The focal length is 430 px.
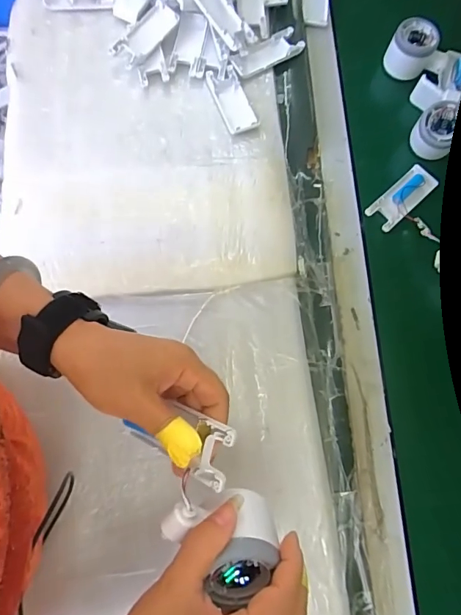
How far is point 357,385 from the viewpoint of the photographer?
487mm

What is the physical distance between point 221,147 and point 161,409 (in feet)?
1.301

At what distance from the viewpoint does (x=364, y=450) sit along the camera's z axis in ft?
1.536

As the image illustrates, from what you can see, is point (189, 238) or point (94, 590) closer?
point (94, 590)

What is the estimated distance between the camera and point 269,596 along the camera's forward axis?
24.5 centimetres

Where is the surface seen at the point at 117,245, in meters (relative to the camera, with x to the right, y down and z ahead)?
(-0.136, -0.074, 0.510)

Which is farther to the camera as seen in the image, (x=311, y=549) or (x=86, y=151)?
(x=86, y=151)

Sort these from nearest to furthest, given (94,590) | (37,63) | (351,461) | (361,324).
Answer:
(94,590) < (351,461) < (361,324) < (37,63)

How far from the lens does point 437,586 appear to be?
74.6 centimetres

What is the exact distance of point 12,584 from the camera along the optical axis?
0.968 ft

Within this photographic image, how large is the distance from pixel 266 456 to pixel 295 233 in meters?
0.270

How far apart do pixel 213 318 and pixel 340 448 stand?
0.668 ft

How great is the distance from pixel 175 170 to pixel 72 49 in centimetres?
23.8

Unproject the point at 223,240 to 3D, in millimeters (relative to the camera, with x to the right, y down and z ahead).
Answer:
(-8, -81, 516)

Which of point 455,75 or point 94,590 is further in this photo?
point 455,75

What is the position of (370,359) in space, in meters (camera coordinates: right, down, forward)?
(0.163, 0.060, 0.498)

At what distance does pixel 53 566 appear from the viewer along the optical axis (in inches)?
16.25

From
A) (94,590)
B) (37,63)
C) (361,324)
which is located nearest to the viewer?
(94,590)

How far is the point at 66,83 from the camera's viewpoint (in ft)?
1.897

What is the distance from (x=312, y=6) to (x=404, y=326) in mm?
630

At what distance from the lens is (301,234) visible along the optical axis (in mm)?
540

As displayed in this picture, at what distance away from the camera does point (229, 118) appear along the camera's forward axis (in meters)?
0.575

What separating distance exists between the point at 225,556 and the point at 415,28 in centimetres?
69.2
